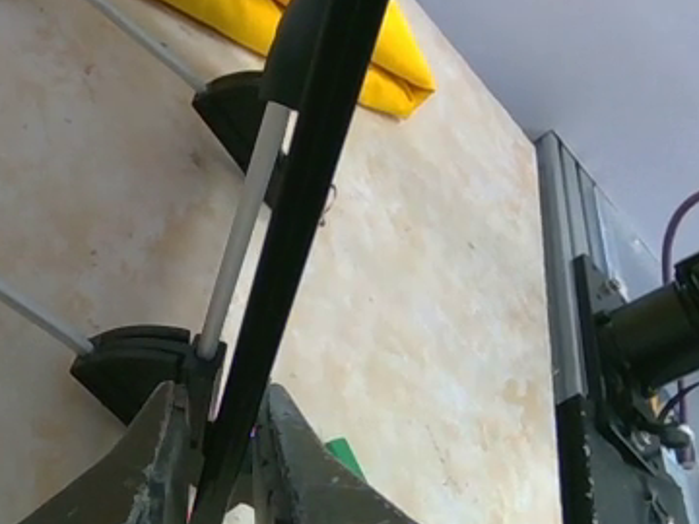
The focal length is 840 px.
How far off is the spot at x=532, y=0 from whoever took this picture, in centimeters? 81.5 centimeters
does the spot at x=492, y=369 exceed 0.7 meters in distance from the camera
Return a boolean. false
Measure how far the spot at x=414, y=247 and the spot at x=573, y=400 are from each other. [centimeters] 15.8 centimeters
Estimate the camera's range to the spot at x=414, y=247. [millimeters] 475 millimeters
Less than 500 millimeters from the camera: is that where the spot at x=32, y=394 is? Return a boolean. true
